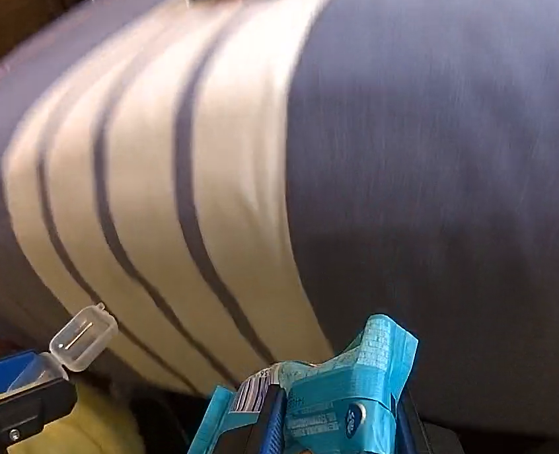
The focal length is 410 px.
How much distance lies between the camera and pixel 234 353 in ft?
0.81

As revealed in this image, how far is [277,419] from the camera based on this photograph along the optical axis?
94 millimetres

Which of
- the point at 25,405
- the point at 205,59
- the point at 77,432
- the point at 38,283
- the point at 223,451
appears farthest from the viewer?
the point at 77,432

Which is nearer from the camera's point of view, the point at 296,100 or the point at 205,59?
the point at 296,100

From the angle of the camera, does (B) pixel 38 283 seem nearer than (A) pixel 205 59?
No

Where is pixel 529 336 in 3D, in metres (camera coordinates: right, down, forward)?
(0.106, 0.044, 0.144)

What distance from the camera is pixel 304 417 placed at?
100 millimetres

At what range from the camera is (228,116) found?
16.4 centimetres

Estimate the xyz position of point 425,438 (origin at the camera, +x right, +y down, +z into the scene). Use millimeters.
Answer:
(31, 46, 76)

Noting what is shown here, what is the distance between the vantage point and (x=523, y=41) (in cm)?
13.9

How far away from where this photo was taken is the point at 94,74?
0.25 meters

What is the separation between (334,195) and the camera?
14.9cm

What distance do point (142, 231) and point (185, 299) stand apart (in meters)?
0.05

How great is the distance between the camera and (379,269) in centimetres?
15.2

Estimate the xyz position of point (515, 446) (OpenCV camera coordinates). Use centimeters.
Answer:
(29.0, 26.4, 38.5)

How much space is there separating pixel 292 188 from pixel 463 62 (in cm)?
8.4

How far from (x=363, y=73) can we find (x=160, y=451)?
22.31 inches

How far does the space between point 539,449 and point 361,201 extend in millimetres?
445

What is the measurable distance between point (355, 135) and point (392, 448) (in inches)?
4.15

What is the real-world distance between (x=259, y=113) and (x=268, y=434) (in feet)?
0.39

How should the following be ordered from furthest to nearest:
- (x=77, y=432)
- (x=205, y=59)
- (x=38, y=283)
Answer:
(x=77, y=432) → (x=38, y=283) → (x=205, y=59)

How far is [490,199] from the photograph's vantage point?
127 mm

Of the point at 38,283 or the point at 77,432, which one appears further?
the point at 77,432
